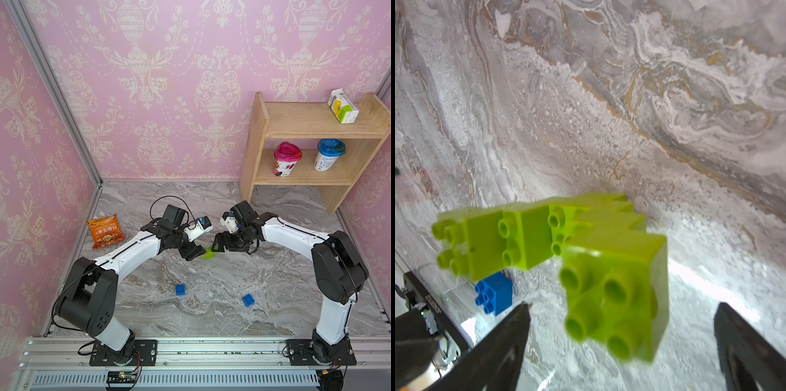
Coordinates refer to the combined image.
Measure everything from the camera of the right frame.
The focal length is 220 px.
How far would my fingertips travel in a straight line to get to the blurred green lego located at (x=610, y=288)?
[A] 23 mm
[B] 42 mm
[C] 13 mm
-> [B] 42 mm
